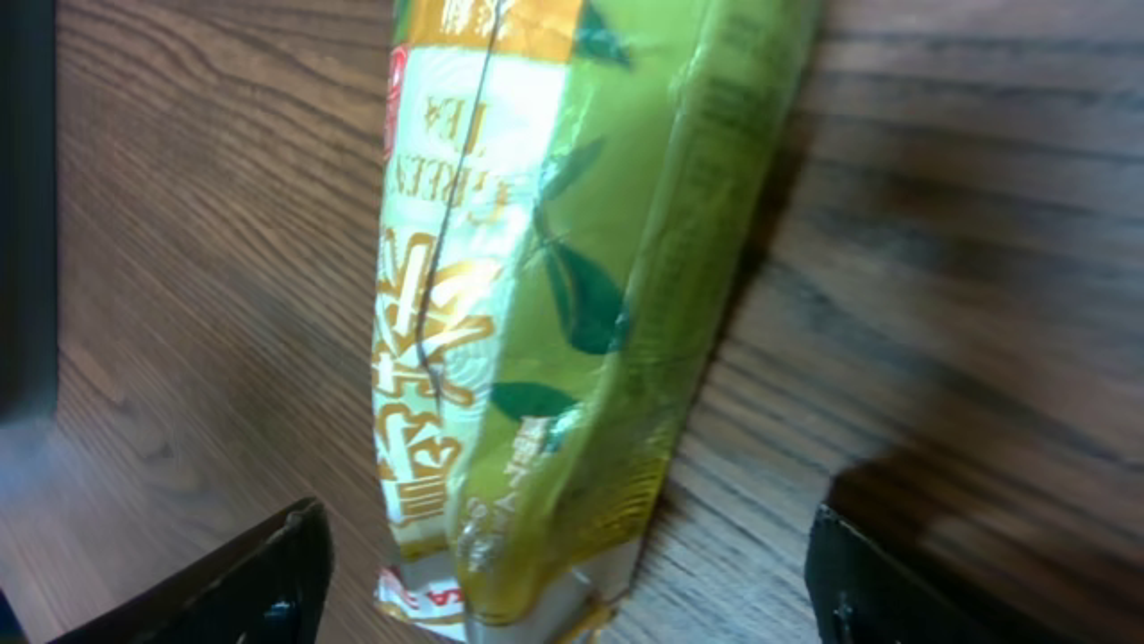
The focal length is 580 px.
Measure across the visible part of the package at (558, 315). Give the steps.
Actual size ≈ 5.1 cm
Edges: (375, 305), (716, 325)
Size in the image = √((716 - 375)² + (325 - 305)²) = 342 px
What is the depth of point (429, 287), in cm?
7.3
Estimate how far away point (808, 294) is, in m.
0.097
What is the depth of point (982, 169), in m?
0.082
